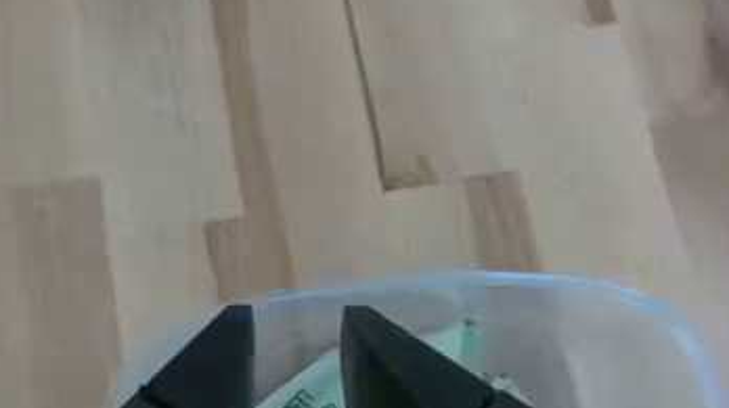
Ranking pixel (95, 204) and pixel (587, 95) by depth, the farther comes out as pixel (587, 95).
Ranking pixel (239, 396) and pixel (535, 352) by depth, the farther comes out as pixel (535, 352).
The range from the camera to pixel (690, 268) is 0.226 m.
